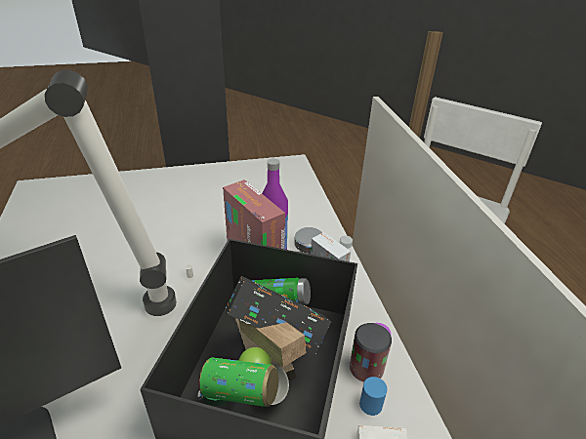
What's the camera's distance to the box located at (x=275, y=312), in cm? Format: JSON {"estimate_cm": 82.6}
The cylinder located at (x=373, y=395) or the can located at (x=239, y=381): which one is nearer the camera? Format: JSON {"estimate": "can"}
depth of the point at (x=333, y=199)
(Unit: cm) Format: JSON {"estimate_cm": 274.4}
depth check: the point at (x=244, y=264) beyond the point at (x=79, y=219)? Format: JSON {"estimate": false}
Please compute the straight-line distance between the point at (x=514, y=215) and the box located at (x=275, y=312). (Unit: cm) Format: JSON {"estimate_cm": 229.0}
